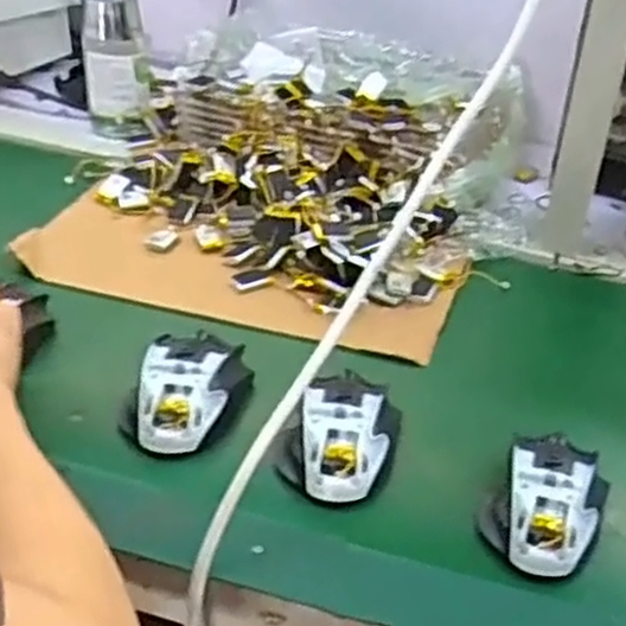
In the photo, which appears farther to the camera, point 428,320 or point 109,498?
point 428,320

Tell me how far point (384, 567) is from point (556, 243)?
0.456 m

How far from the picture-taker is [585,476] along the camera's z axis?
0.551 m

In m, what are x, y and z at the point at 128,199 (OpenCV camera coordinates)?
(-0.169, -0.104, 0.882)

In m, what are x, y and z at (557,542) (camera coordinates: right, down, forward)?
(0.146, 0.138, 0.523)

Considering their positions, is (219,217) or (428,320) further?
(219,217)

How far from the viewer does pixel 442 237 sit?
0.847 metres

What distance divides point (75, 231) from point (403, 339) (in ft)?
1.035

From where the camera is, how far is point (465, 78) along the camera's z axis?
1047 millimetres

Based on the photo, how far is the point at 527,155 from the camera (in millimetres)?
1043

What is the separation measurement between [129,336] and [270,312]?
0.111m

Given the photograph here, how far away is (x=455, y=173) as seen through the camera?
873mm

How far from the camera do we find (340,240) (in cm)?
76.9

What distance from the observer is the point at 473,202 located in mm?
898

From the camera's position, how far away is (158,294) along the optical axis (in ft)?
2.529

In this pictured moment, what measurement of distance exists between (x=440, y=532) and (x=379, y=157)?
43.2 centimetres

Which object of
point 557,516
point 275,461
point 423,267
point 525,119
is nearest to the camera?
point 557,516

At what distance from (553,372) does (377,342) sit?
20.0 centimetres

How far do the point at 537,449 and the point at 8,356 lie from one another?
13.18 inches

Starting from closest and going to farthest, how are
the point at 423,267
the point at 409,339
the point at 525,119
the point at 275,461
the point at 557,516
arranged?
the point at 557,516 → the point at 275,461 → the point at 409,339 → the point at 423,267 → the point at 525,119

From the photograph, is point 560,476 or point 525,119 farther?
point 525,119

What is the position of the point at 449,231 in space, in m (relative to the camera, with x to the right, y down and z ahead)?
(0.129, -0.076, 0.850)

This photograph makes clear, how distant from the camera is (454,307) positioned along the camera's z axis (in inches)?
30.27
